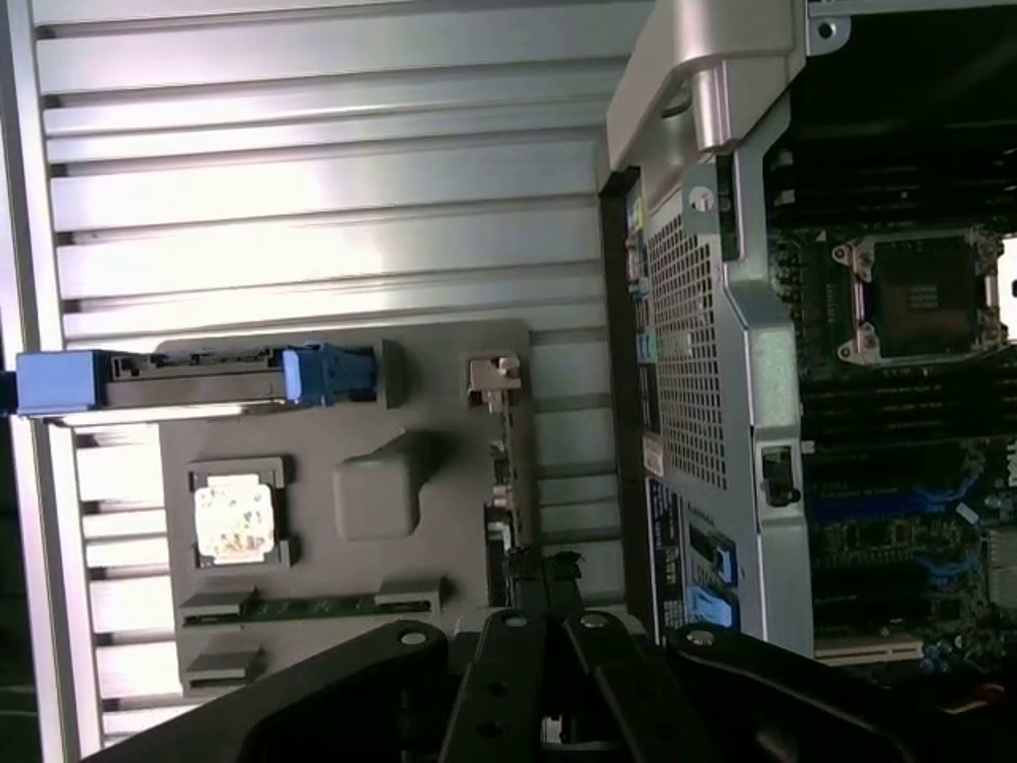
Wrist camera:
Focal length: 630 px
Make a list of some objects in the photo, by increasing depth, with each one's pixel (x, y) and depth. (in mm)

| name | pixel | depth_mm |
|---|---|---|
| metal bracket | [825, 35] | 205 |
| metal bracket | [701, 202] | 217 |
| CPU processor | [239, 506] | 348 |
| computer motherboard | [887, 261] | 351 |
| CPU processor | [917, 296] | 352 |

